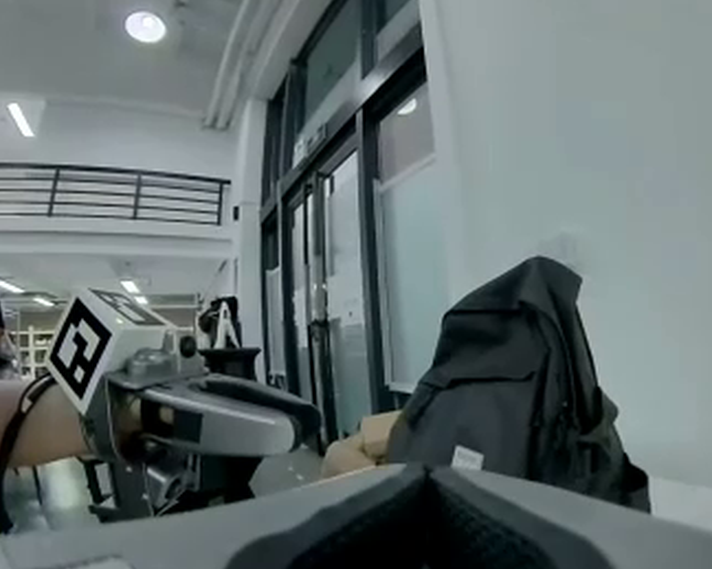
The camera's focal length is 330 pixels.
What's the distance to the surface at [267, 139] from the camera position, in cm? 456.0
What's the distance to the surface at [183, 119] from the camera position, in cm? 512.5
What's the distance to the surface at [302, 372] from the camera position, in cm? 310.5
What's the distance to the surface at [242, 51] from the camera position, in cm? 395.1
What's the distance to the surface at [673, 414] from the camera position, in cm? 44.9
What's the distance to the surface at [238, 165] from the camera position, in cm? 472.1
